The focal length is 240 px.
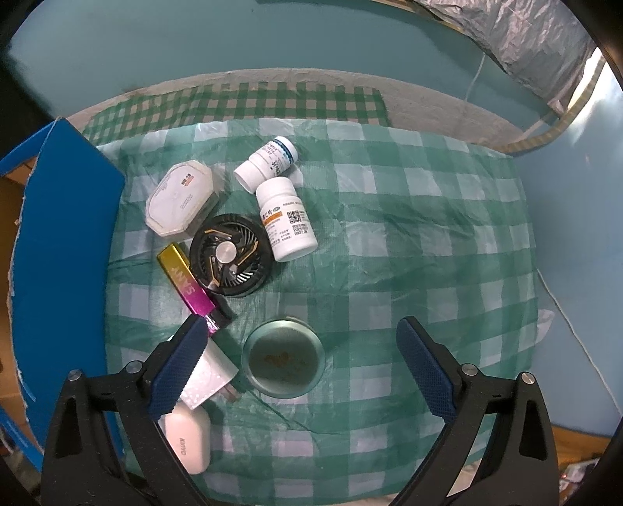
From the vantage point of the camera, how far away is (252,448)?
0.494 feet

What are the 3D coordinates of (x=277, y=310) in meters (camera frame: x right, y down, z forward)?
(-0.018, 0.045, 0.178)

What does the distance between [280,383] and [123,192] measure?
230 millimetres

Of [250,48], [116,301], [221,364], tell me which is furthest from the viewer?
[250,48]

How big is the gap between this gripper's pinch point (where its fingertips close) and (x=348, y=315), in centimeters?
6.3

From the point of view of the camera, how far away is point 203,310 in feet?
0.542

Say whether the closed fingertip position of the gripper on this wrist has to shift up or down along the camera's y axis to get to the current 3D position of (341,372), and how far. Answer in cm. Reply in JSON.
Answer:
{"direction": "down", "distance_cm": 5.8}

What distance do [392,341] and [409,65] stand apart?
0.773 metres

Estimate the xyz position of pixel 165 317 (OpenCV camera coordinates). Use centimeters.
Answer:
(-11.3, 5.5, 17.2)

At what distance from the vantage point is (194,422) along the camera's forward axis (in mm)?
134

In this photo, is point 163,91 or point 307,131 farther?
point 163,91

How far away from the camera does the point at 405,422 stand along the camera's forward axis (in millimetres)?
159

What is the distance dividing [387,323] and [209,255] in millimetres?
145

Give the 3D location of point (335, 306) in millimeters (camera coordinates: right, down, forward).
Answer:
(26, 42, 181)

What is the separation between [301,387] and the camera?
11.0 cm

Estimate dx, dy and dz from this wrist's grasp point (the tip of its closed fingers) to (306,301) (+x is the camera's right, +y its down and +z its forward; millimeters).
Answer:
(3, 1, 51)

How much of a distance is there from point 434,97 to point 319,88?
41.5 cm

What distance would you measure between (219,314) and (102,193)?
0.158 metres

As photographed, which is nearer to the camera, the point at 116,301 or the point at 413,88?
the point at 116,301

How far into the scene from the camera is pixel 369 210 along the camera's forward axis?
197 millimetres

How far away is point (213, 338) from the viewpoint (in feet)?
0.561

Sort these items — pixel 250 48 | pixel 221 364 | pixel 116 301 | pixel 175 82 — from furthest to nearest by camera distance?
pixel 175 82, pixel 250 48, pixel 116 301, pixel 221 364

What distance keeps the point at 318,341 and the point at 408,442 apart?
16.5 cm

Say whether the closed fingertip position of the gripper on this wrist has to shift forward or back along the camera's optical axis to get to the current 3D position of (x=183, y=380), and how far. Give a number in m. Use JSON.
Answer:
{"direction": "back", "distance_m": 0.050}

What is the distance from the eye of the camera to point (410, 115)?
735 millimetres

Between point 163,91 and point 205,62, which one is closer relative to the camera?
point 205,62

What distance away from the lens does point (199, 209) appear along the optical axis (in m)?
0.174
